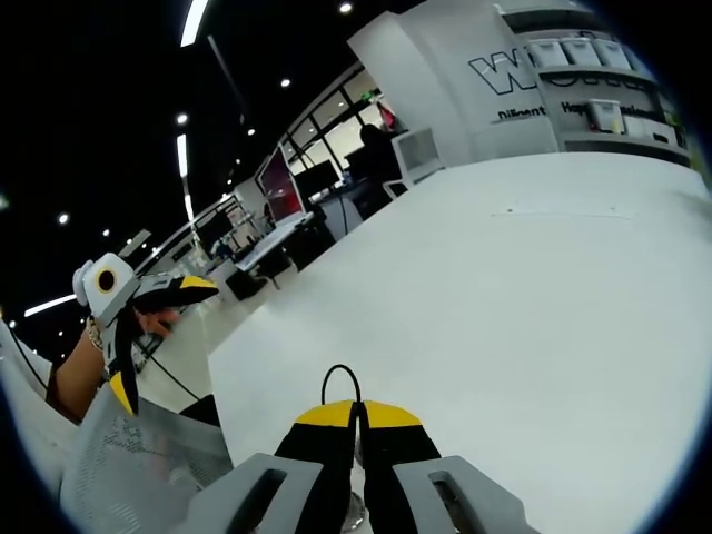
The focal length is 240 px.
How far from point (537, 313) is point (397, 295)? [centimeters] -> 18.9 centimeters.
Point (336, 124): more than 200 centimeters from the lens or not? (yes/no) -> Yes.
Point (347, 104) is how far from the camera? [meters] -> 2.751 meters.
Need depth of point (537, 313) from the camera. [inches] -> 7.2 inches.
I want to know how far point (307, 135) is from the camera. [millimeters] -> 3532 millimeters.
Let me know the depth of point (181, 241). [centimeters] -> 392.8 centimeters.
